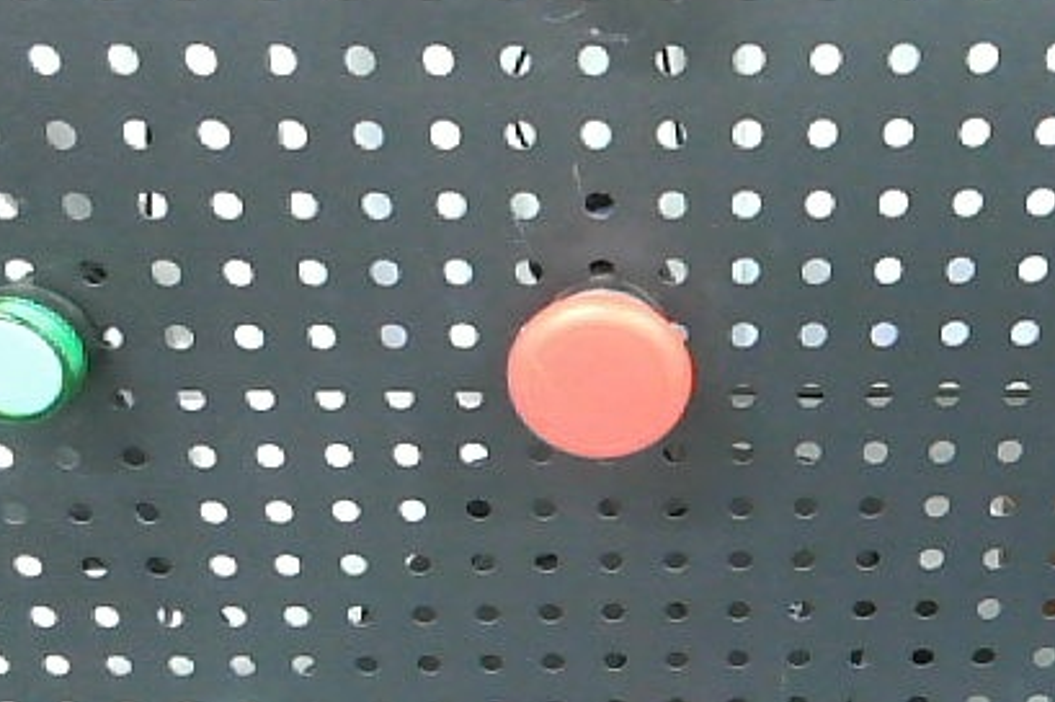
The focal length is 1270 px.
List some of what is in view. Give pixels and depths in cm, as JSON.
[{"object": "black perforated pegboard panel", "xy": [233, 132], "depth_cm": 26.3}]
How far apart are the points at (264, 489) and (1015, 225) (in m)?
0.18
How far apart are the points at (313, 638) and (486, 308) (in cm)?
10.6
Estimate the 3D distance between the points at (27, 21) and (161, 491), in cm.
11.2
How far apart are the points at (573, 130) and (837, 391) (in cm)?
8.5
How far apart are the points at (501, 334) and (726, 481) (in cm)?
6.4
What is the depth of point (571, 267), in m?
0.28
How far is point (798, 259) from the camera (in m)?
0.28
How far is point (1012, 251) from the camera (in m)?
0.28
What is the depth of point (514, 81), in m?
0.26
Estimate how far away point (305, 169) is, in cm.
26.7
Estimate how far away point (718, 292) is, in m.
0.28
